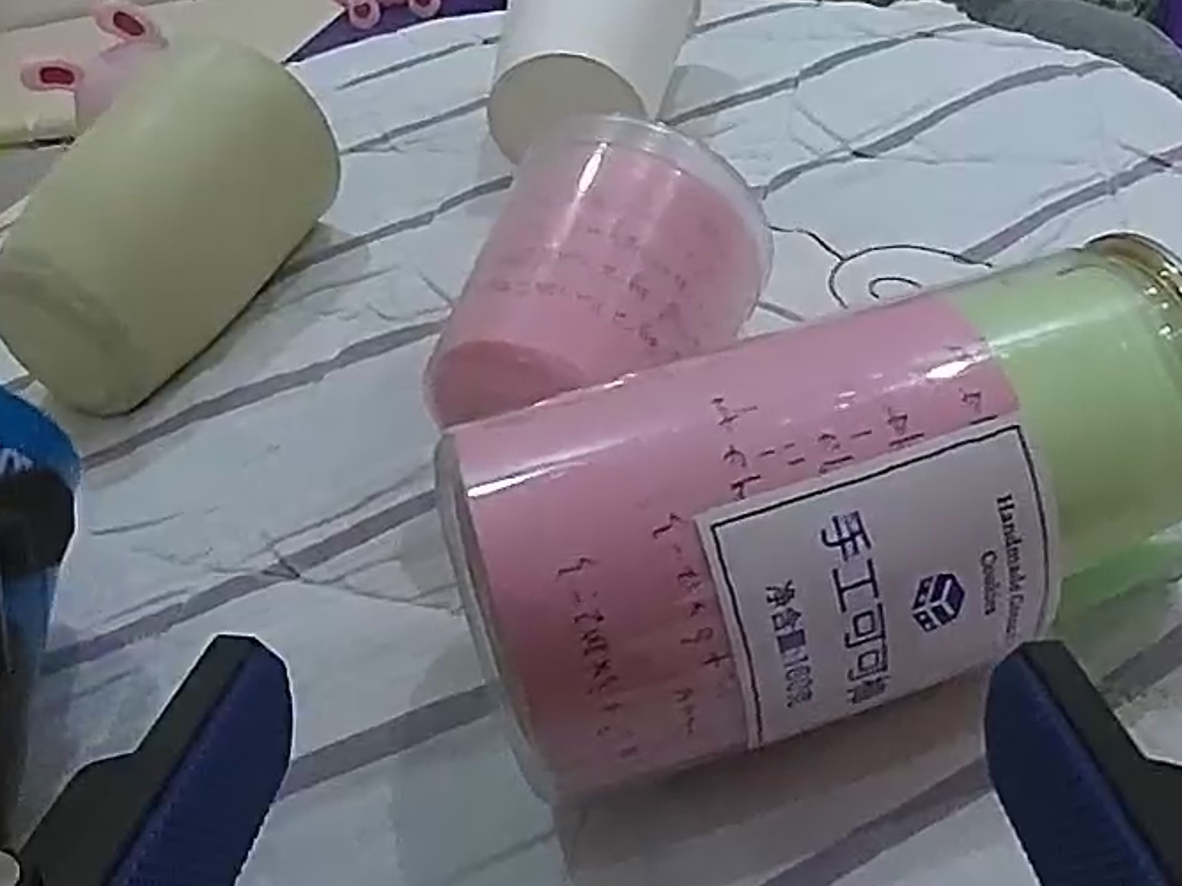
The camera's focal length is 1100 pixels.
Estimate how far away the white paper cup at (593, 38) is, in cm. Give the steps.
Real size ≈ 5.9 cm
Edge pixels: (505, 24), (679, 53)
Apparent size = sqrt((679 - 505)^2 + (53 - 24)^2) = 176 px
Depth = focal length * real size / apparent size = 1100 * 5.9 / 176 = 36.9 cm
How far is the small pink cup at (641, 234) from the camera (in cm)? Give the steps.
Real size ≈ 6.7 cm
Edge pixels: (462, 288), (756, 200)
Apparent size = sqrt((756 - 462)^2 + (288 - 200)^2) = 307 px
Depth = focal length * real size / apparent size = 1100 * 6.7 / 307 = 24.0 cm
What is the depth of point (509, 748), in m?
0.195
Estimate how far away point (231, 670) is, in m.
0.103
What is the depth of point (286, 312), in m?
0.320
